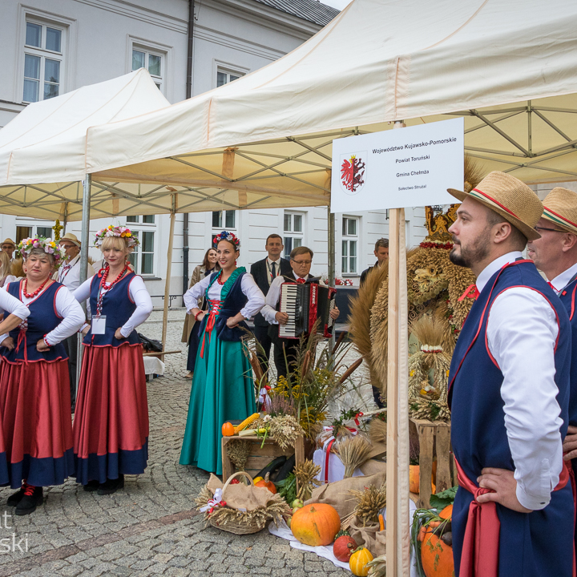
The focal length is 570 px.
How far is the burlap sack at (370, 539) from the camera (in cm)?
285.4
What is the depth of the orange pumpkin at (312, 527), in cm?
309.6
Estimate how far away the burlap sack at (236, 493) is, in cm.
331.1
